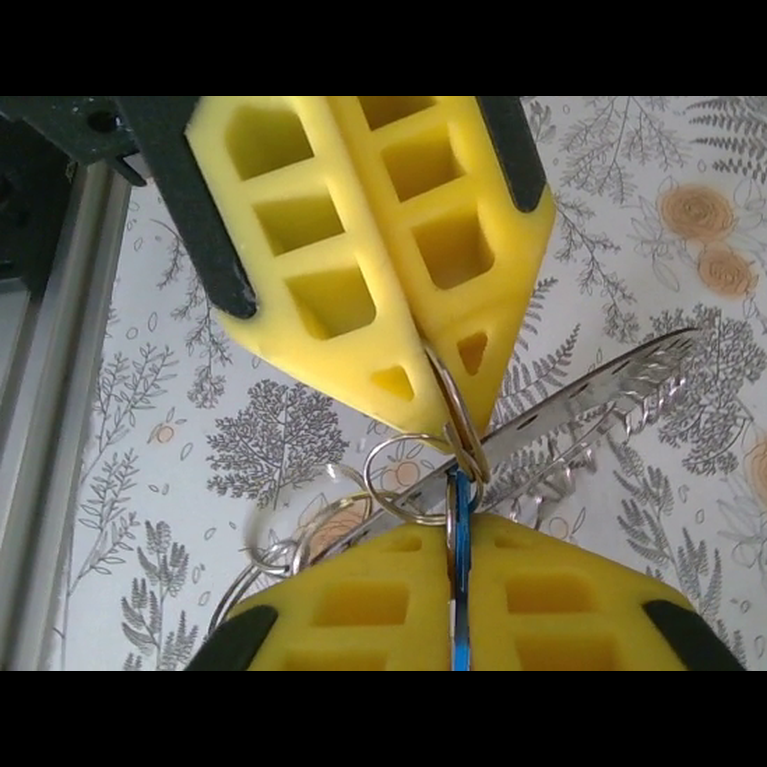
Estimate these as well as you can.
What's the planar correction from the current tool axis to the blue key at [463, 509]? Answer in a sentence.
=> The end effector points straight at the blue key at [463, 509] after shifting 1 mm to the right and 9 mm up.
